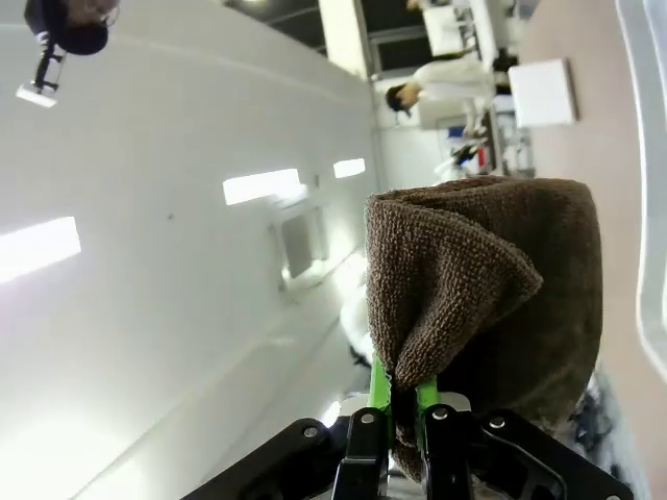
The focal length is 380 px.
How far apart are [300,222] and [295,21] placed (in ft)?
11.684

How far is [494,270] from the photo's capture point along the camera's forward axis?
10.7 centimetres

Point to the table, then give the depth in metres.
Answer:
(610, 135), 0.356 metres

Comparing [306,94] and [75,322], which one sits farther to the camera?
[306,94]

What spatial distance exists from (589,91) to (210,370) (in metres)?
2.391

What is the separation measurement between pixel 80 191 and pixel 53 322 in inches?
25.03

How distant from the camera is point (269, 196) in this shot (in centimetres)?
306.1

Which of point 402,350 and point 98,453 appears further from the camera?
point 98,453

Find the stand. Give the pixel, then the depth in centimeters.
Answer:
(542, 93), 50.4 centimeters

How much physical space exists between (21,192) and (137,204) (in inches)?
27.14

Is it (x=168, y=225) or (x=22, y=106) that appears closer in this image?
(x=22, y=106)

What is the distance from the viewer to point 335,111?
4.472 m

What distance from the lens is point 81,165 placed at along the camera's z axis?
1549 millimetres

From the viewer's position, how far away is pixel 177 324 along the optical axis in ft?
6.843

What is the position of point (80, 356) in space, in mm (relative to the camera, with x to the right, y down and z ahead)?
(-1163, 449, 1488)

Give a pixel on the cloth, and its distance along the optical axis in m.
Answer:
(490, 281), 0.108 m

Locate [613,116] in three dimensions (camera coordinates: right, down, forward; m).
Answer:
(0.335, -0.171, 0.334)

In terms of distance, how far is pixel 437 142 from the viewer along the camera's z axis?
577.0cm

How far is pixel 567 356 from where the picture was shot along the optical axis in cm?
12.6

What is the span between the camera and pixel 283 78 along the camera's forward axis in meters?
3.387
